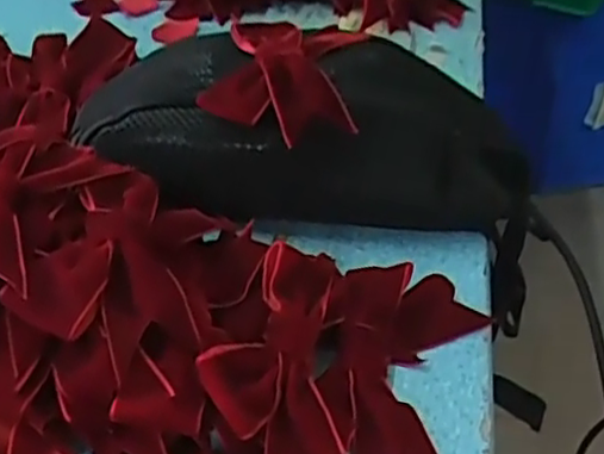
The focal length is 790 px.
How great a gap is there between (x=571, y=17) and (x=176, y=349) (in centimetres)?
99.1

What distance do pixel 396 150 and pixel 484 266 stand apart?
0.085 m

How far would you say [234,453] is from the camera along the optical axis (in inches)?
14.16

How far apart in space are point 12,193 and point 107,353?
0.322 ft

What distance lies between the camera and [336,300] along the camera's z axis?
1.316 ft

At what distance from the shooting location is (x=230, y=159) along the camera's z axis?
0.454 meters

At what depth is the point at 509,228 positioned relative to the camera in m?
0.482

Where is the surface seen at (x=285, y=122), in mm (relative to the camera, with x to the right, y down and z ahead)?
(-9, -57, 431)

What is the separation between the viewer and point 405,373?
0.402m

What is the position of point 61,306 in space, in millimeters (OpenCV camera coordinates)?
(-105, 35, 340)

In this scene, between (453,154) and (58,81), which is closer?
(453,154)

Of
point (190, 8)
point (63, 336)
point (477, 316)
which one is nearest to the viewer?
point (63, 336)

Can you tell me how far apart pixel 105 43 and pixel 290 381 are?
1.098 ft

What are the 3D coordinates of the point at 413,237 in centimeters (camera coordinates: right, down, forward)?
(6.8, 0.7, 47.8)

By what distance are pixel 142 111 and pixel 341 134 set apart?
0.375 feet

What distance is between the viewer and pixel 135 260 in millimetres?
358

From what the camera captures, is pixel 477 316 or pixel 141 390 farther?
pixel 477 316

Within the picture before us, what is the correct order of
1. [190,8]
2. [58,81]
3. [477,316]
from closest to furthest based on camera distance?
[477,316], [58,81], [190,8]

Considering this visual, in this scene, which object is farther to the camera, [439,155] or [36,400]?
[439,155]

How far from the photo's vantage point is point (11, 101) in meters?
0.543

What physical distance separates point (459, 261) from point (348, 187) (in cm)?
7.8

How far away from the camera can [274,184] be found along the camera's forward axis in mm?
459

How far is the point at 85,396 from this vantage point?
0.337m
